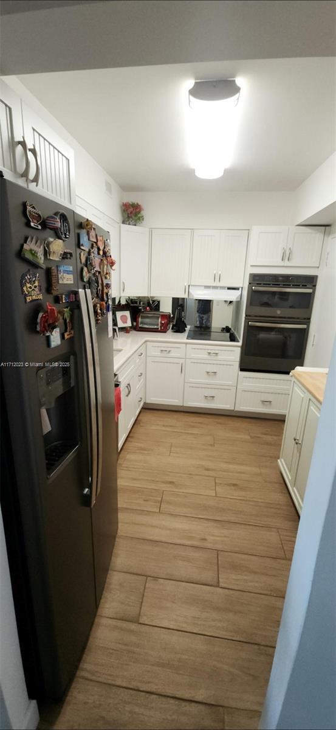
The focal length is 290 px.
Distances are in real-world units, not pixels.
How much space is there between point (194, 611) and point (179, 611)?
72 millimetres

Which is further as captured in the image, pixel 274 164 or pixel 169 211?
pixel 169 211

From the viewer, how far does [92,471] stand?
110 cm

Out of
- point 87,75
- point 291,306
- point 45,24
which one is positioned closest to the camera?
point 45,24

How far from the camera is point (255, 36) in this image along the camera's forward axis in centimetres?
65

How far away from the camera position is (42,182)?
102cm

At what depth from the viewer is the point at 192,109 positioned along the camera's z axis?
1.59 m

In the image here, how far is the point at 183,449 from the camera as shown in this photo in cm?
279

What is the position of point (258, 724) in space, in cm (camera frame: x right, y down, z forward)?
(33, 131, 106)

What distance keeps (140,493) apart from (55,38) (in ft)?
7.56

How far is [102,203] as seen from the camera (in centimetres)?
263

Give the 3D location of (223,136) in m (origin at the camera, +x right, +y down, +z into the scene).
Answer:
(0.36, -1.46, 1.85)

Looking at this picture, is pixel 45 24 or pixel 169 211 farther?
pixel 169 211

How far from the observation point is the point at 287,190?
121 inches

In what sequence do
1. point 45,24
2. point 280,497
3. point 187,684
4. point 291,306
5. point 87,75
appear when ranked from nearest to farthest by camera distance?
1. point 45,24
2. point 187,684
3. point 87,75
4. point 280,497
5. point 291,306

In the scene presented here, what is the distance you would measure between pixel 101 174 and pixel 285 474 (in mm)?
3039

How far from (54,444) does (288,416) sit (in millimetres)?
1923

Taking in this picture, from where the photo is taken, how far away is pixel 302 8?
1.88 ft

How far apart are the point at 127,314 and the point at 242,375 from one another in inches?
62.4

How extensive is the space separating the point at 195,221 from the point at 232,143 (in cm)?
128

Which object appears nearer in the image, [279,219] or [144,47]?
[144,47]

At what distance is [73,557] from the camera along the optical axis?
1.07m

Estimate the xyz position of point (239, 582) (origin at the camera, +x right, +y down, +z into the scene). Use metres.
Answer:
(0.39, 1.18, 1.57)
